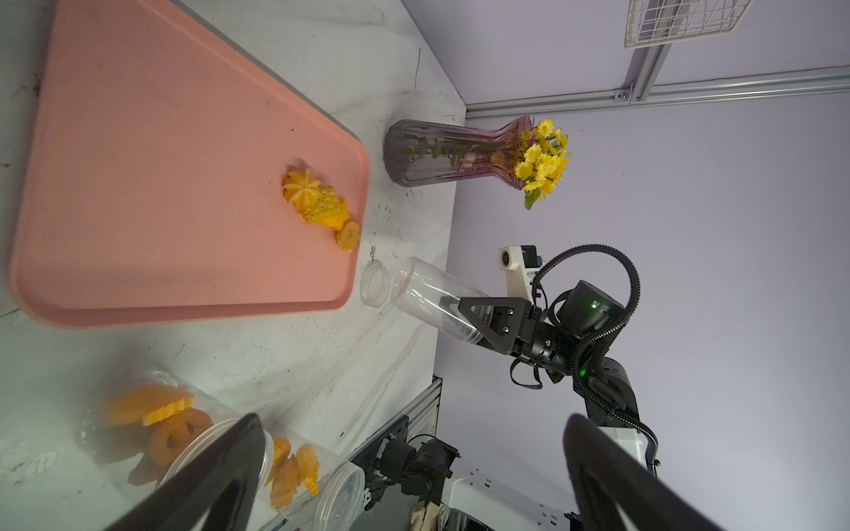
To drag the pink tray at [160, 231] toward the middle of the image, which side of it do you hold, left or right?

right

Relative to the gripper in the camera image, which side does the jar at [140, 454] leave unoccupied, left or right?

right

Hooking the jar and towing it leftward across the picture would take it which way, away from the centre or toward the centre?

away from the centre

